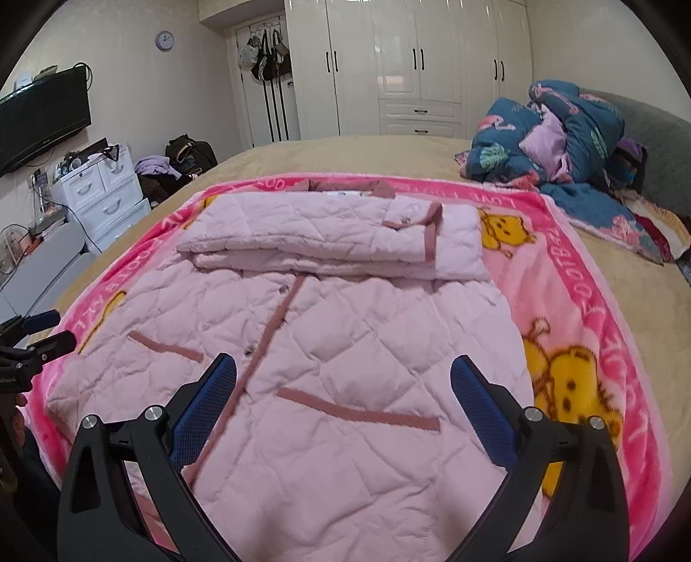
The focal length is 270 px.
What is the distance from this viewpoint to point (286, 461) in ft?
0.53

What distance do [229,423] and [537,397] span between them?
11.65 inches

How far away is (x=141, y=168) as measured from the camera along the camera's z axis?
129.0cm

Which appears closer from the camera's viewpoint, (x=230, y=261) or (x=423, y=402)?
(x=423, y=402)

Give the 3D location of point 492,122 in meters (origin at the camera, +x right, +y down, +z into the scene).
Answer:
(0.570, -0.619, 0.762)

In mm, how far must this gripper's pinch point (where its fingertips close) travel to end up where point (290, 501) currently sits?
119

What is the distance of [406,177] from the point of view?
0.78 m

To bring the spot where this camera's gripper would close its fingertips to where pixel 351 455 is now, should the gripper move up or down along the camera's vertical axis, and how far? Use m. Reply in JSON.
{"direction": "down", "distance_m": 0.091}

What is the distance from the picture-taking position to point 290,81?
241.0 cm

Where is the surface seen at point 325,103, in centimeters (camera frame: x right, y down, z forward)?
(-17.5, -174.5, 213.8)

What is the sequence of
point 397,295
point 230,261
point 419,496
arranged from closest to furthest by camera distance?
point 419,496, point 397,295, point 230,261

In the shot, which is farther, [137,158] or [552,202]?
[137,158]

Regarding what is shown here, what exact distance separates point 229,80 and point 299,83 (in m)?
1.26

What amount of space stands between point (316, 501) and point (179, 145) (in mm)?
2519

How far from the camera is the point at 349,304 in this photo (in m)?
0.30

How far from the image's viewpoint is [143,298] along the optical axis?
0.33m

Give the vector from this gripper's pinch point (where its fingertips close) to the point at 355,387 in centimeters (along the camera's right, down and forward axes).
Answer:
(0.9, 5.4, 9.1)

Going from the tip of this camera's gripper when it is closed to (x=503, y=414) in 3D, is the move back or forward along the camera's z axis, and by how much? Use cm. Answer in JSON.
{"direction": "back", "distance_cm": 6.4}

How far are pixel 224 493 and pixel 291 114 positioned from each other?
344.3 centimetres

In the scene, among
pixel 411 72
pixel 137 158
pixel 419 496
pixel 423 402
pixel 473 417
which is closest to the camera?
pixel 473 417

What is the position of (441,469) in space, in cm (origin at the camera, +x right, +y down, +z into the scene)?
(7.3, 13.9, 15.2)

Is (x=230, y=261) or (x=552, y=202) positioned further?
(x=552, y=202)

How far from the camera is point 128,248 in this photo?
21.96 inches

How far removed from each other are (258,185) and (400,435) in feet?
2.32

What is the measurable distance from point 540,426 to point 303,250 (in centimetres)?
32.3

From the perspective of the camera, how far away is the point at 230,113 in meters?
2.60

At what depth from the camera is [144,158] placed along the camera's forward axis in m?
1.34
